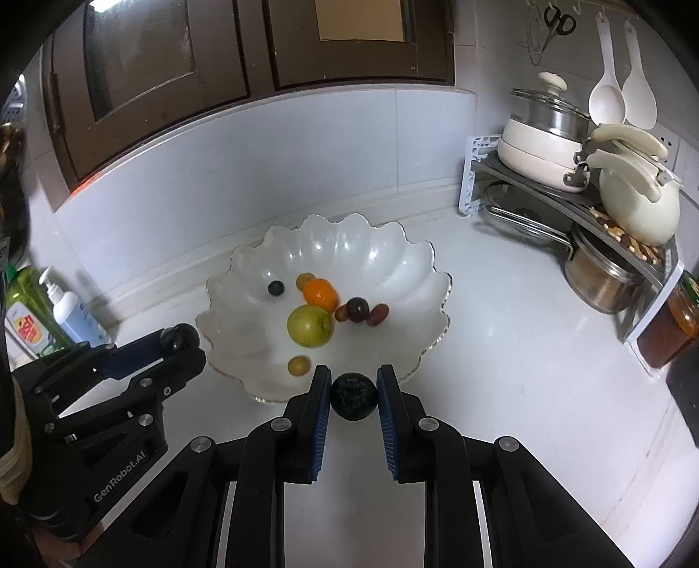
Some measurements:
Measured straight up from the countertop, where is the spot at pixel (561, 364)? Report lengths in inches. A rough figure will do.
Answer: 0 in
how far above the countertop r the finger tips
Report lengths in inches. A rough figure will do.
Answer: 6 in
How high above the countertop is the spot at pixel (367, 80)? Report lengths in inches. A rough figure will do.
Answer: 10 in
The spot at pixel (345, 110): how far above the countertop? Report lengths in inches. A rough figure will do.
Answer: 8 in
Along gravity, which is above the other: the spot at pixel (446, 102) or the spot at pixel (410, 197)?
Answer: The spot at pixel (446, 102)
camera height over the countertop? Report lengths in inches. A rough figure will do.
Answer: 10 in
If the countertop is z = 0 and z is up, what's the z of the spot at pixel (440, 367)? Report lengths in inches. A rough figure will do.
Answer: 0 in
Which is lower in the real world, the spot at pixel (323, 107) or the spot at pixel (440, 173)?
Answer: The spot at pixel (440, 173)
